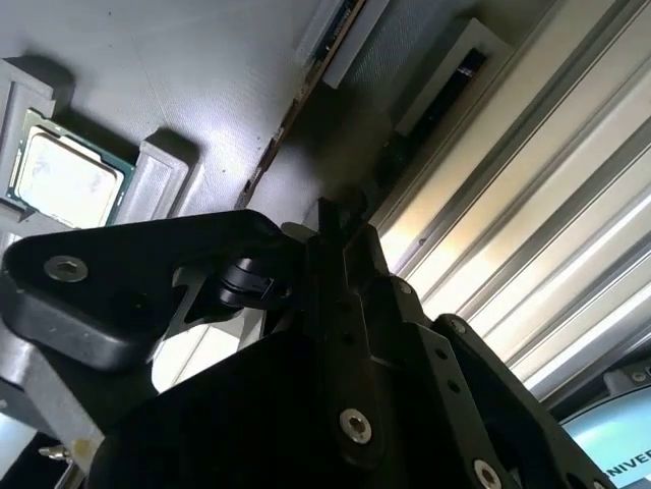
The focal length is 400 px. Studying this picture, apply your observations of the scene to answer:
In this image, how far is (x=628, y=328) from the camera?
7.52 inches

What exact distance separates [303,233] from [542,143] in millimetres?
97

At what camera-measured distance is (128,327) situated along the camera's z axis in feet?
0.22

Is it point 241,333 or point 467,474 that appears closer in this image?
point 467,474

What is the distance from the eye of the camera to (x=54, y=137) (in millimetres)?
137

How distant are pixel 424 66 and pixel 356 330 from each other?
0.10 meters

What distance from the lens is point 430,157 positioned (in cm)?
15.2

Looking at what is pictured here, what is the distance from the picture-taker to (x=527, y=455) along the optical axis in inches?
3.20

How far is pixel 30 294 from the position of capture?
6.2 cm

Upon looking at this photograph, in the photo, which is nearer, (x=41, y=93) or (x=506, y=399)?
(x=506, y=399)

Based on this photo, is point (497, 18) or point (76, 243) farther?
point (497, 18)

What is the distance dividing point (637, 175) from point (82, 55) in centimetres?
20.6

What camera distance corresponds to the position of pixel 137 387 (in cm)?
6.7

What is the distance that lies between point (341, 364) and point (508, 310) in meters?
0.14

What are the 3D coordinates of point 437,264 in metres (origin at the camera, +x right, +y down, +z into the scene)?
(0.050, 0.009, 0.176)

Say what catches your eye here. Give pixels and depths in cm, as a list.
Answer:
- chip [66,178]: 14.2 cm
- slim stick [305,97]: 13.5 cm
- tray [183,82]: 13.6 cm

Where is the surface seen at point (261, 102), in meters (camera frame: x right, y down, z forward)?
(-0.022, -0.049, 0.138)

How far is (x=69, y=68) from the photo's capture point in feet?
0.44
